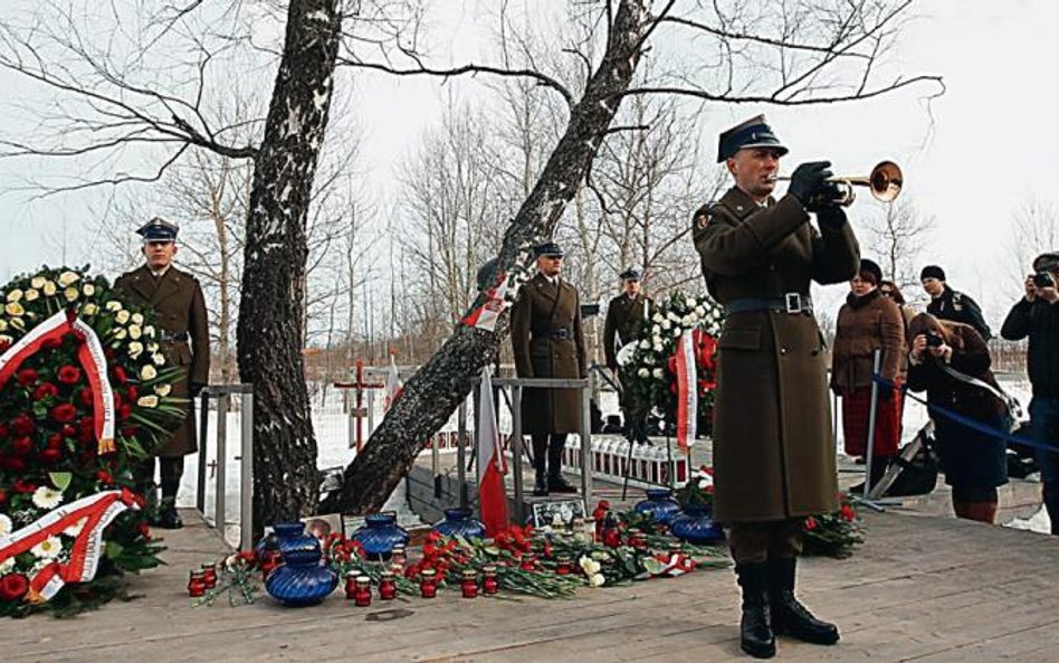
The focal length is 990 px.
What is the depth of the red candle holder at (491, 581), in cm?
372.1
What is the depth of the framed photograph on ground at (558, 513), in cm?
558.6
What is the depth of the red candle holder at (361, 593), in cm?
353.5
